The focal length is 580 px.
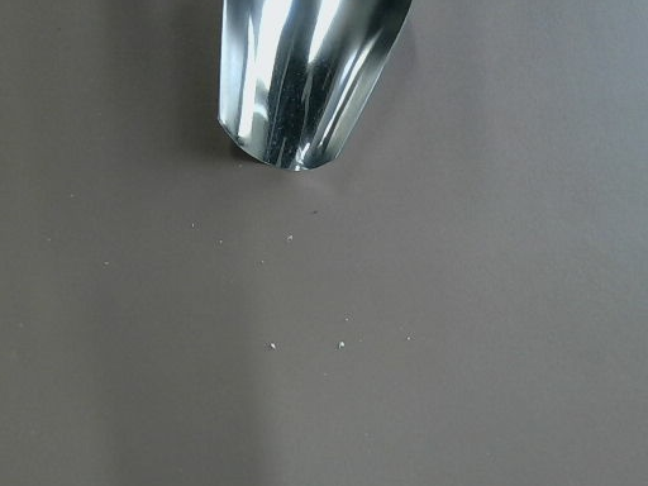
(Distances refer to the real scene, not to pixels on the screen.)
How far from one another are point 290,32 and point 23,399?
0.844ft

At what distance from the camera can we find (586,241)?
0.332 metres

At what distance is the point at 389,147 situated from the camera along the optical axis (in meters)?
0.333

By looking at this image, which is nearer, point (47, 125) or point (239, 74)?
point (239, 74)

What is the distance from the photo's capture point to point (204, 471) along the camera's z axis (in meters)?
0.338

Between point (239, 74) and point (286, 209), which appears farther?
point (286, 209)

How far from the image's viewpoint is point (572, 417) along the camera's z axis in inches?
13.14

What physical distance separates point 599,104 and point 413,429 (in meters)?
0.213

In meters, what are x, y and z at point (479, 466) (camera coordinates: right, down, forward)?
(0.088, 0.127, 0.335)

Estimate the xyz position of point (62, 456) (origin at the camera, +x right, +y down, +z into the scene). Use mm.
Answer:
(-150, 123, 340)

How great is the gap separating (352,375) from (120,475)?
145 millimetres

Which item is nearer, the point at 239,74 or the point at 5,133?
the point at 239,74

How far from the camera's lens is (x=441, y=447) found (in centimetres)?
33.5

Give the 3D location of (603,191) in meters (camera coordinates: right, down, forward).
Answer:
(0.158, -0.029, 0.331)

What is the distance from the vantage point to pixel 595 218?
33.1 centimetres

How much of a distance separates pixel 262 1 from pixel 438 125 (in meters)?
0.118

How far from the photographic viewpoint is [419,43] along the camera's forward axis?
0.332 metres

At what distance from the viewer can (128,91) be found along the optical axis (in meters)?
0.336

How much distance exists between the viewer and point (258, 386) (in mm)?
337

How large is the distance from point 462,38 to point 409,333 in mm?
171

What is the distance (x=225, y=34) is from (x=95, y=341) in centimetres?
18.7
